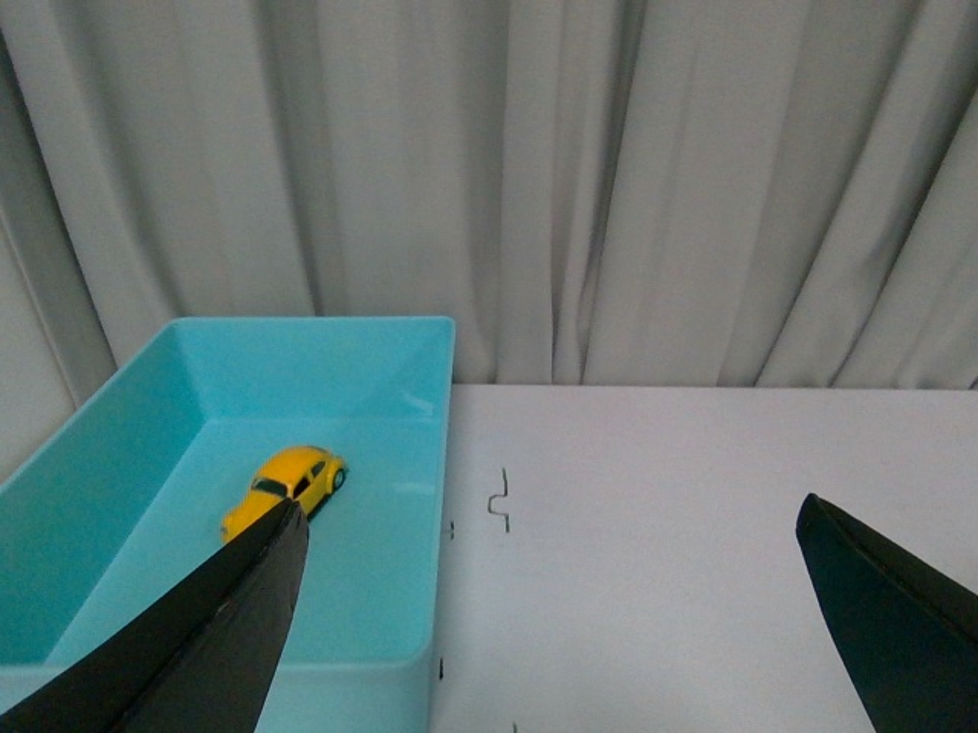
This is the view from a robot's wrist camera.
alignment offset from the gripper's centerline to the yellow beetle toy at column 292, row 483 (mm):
left by 139, then down by 196
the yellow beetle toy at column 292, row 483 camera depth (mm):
406
